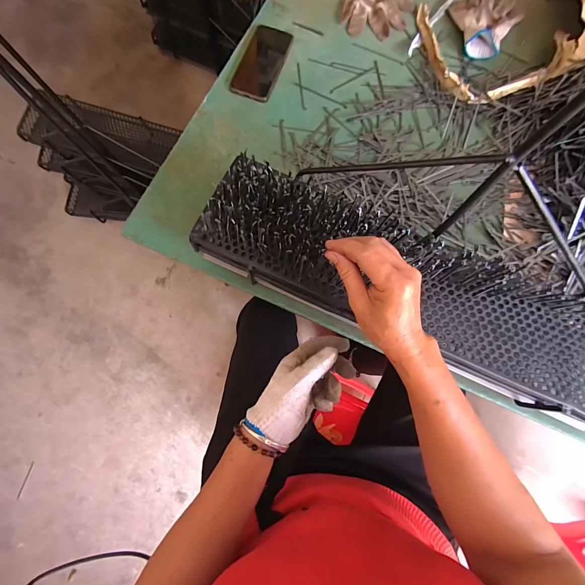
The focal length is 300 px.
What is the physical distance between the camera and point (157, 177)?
0.508m

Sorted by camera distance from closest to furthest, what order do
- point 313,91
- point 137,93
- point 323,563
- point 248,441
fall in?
point 323,563
point 248,441
point 313,91
point 137,93

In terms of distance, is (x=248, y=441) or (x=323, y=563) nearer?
(x=323, y=563)

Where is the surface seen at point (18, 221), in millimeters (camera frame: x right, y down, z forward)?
(-1074, -278, 1163)

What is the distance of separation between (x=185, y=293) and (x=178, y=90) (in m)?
0.916

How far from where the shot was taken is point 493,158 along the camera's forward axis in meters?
0.277

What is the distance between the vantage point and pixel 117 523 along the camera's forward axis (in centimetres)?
93.3

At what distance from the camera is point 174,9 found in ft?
3.804

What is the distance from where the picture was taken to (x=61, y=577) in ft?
3.048

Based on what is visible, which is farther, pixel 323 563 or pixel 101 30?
pixel 101 30

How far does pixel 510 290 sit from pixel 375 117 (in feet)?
1.275

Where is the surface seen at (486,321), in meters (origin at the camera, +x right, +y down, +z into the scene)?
(0.254, 0.038, 0.390)

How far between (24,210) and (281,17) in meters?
1.194

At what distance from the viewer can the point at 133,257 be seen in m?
1.094

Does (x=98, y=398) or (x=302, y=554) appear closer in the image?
(x=302, y=554)

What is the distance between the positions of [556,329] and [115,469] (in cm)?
122.5

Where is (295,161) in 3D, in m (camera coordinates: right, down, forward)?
(0.005, -0.232, 0.527)

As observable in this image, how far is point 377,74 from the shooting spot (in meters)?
0.584

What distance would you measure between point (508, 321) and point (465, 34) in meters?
0.580

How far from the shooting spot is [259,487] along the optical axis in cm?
33.1

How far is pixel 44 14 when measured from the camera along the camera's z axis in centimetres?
139.1

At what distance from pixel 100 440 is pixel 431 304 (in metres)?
1.163

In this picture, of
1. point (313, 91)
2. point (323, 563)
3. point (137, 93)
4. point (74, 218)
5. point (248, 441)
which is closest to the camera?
point (323, 563)
